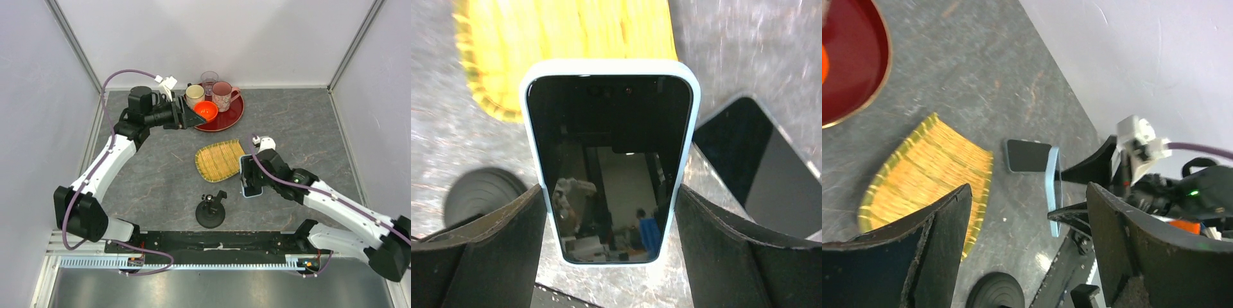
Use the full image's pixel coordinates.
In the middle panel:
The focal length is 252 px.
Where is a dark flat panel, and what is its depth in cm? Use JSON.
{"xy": [758, 166], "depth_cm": 23.6}
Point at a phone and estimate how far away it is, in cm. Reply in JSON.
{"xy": [610, 141], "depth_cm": 11.7}
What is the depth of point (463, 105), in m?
0.292
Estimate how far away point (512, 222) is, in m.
0.092
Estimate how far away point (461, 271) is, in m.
0.062
